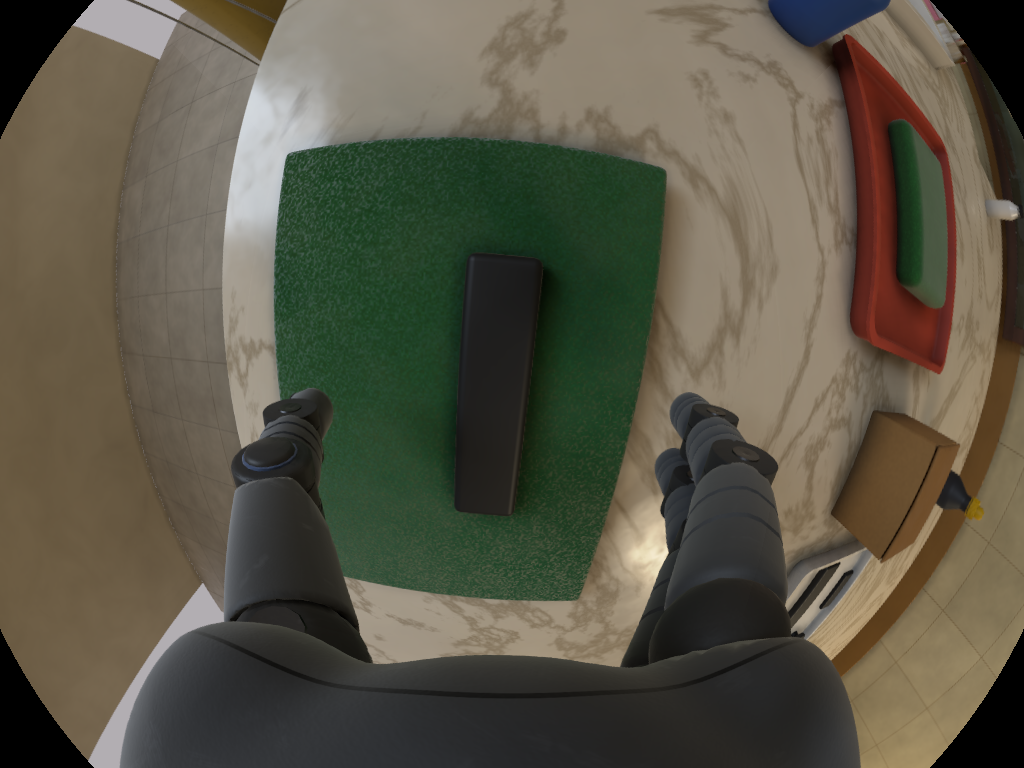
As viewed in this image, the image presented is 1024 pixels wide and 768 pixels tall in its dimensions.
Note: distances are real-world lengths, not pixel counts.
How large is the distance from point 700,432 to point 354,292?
188mm

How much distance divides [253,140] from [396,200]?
0.498 feet

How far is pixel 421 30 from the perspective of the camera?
13.9 cm

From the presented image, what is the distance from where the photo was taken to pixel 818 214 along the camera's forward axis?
0.18 m

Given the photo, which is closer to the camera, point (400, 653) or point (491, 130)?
point (491, 130)

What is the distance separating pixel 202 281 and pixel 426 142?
1.57 metres

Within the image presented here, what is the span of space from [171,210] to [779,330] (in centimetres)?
208.6

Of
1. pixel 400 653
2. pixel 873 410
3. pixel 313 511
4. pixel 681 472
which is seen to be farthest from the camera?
pixel 400 653

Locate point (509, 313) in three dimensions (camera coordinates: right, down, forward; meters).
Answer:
(-0.001, -0.036, 0.172)

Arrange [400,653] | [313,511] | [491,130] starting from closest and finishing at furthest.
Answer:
[313,511]
[491,130]
[400,653]

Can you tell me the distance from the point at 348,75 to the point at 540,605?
0.47 meters

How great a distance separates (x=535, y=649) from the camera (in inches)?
12.29

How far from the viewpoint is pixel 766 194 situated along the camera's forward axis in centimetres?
17.5

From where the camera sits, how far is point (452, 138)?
15.5 centimetres

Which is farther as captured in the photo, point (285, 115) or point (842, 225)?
point (842, 225)

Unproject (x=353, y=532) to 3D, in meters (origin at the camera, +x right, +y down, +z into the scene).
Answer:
(-0.125, 0.117, 0.232)

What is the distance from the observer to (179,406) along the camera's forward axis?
46.06 inches

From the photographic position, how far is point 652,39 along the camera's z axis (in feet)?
0.46

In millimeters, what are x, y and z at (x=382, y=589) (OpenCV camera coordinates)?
(-127, 201, 277)

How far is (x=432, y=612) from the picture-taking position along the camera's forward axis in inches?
11.31

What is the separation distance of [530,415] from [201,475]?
210.0cm

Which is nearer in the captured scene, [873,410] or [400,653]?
[873,410]

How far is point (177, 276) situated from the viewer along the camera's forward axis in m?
0.98
